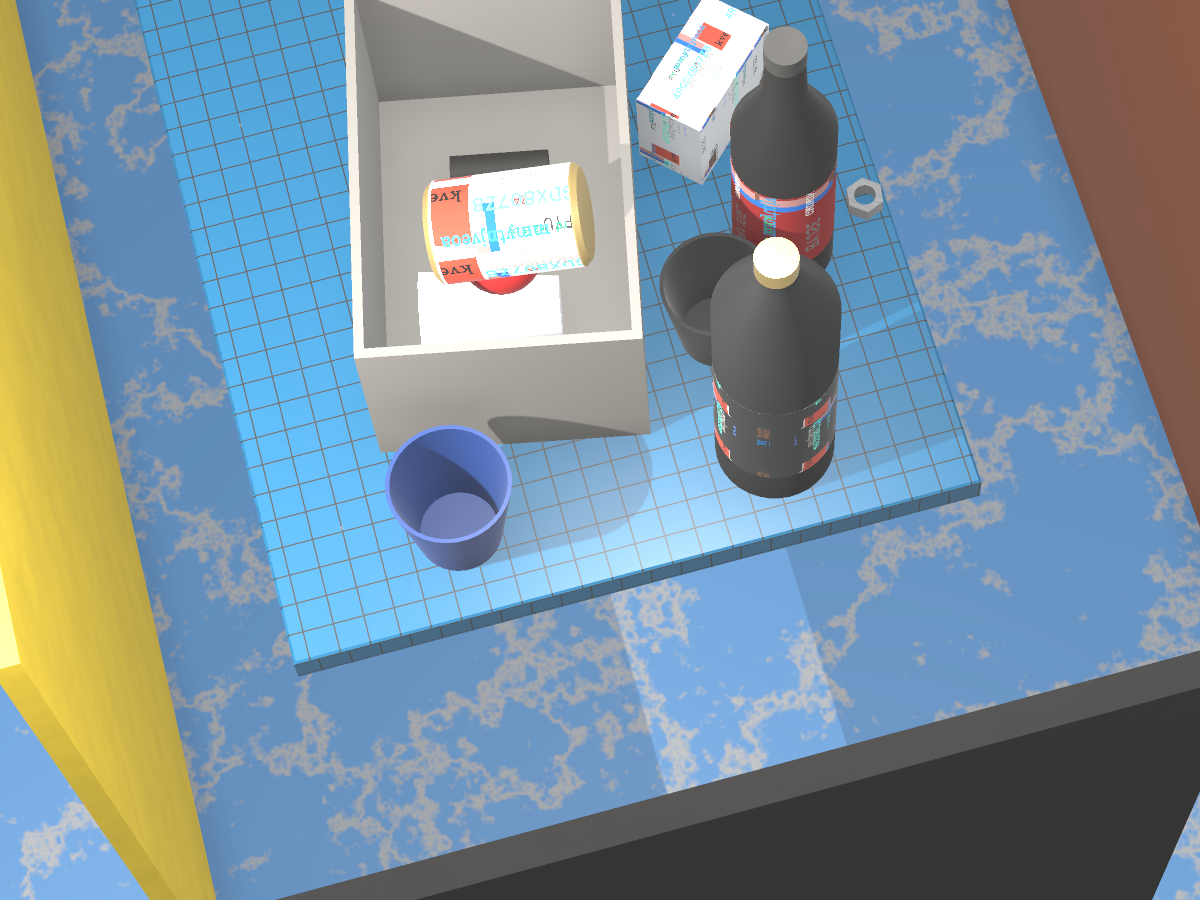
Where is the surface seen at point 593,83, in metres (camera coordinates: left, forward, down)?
(0.005, 2.472, -0.283)

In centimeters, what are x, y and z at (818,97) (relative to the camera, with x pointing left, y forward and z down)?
(-15.1, 222.2, -24.4)

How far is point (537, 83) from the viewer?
97.15 inches

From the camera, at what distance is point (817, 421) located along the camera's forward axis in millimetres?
2237

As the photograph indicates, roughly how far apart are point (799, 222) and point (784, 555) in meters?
0.905

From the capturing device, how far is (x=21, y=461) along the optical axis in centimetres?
244.1

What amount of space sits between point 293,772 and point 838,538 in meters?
0.582

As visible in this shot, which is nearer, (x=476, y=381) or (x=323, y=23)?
(x=476, y=381)

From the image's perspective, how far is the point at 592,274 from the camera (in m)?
2.415

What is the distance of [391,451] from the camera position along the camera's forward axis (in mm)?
2370

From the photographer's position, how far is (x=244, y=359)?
2.405 metres

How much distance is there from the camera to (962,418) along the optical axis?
126.61 inches

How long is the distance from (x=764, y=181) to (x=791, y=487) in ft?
0.756

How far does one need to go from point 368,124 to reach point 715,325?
1.238 ft

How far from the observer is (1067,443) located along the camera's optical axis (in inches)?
125.99

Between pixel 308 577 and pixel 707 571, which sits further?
pixel 707 571
